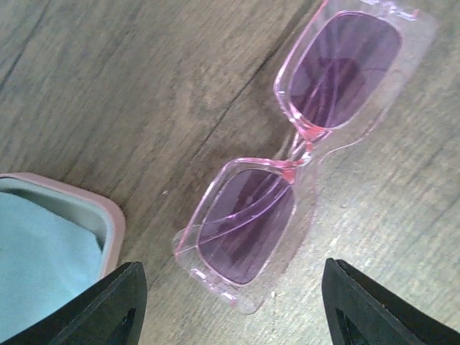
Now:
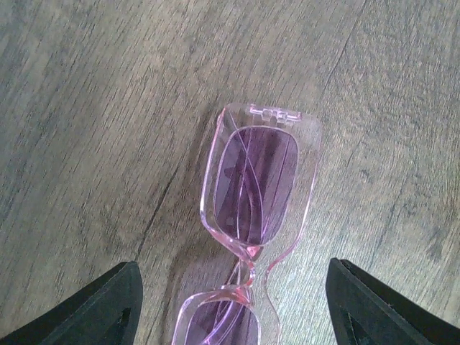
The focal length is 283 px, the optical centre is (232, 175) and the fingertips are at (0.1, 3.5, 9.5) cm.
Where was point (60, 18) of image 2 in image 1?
out of view
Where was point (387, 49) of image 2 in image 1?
out of view
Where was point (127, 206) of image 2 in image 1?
[221, 72]
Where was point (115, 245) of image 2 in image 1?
[200, 107]
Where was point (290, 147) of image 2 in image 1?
[394, 44]
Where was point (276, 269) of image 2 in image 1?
[333, 155]
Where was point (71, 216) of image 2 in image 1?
[167, 69]
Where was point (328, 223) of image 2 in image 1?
[405, 128]
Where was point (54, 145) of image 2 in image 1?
out of view
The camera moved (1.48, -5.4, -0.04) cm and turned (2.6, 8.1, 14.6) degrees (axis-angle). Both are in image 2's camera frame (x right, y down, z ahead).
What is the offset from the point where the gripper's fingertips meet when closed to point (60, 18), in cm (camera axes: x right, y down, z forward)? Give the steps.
In image 1: out of view, so can't triangulate
Estimated depth: about 13.2 cm
Right of the camera: about -8.2 cm
Down from the camera: about -7.4 cm
Offset = (right, down, depth) - fingertips = (-8.2, -7.4, 13.2) - (0.1, 3.5, 9.5) = (-8.3, -10.9, 3.7) cm
Between the fingers? no
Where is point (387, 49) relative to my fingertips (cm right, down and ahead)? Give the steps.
In image 1: out of view, so can't triangulate
Estimated depth: about 15.0 cm
Right of the camera = (x - centre x) * depth / focal length = (387 - 232) * 15.0 / 283 = 8.2 cm
Down from the camera = (y - centre y) * depth / focal length = (49 - 175) * 15.0 / 283 = -6.7 cm
Offset = (right, down, depth) - fingertips = (8.2, -6.7, 15.0) - (0.1, 3.5, 9.5) = (8.1, -10.2, 5.5) cm
Between the fingers? no
